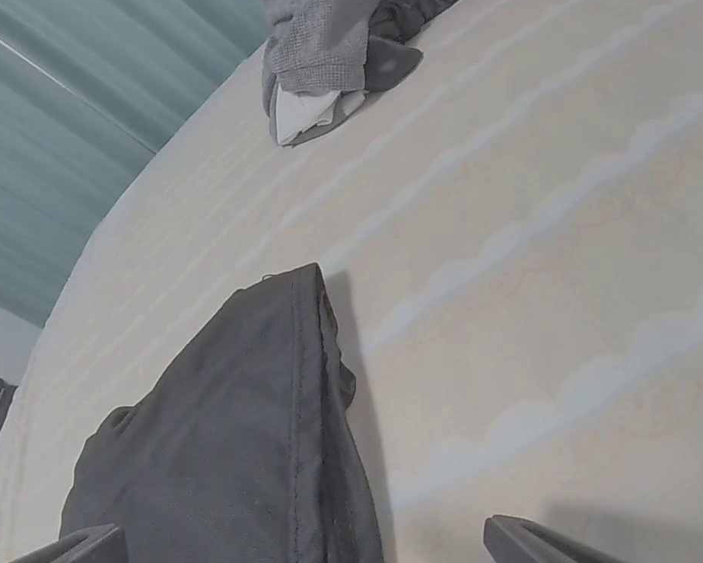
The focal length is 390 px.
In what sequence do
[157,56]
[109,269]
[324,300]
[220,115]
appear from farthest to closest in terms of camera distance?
[157,56] → [220,115] → [109,269] → [324,300]

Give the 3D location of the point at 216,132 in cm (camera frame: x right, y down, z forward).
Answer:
(-26.4, -30.7, 75.3)

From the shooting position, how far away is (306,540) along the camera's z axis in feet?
0.414

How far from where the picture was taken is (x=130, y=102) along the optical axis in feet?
4.677

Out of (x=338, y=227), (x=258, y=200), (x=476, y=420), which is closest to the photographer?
(x=476, y=420)

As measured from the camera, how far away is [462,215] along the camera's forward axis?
20.1 cm

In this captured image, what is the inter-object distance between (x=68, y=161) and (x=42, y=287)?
0.936 metres

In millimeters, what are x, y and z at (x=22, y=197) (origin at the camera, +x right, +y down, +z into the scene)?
(-1621, -477, 1569)

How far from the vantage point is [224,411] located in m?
0.203

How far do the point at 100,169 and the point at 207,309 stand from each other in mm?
1710

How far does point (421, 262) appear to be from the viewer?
200 mm

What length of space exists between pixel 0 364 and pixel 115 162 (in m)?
1.552

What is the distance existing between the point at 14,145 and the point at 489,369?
6.979 ft

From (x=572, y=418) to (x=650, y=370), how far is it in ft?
0.098

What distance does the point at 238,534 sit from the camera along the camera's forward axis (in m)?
0.154

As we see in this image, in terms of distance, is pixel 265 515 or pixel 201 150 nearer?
pixel 265 515

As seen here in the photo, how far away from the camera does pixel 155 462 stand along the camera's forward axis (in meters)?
0.218

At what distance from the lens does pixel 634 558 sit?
0.273 ft

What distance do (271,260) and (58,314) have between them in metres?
1.078

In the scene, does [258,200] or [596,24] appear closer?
[596,24]

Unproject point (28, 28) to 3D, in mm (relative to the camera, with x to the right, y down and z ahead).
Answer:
(-1206, -1050, 1107)

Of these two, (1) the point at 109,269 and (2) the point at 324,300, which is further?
(1) the point at 109,269

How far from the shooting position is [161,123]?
4.981 ft
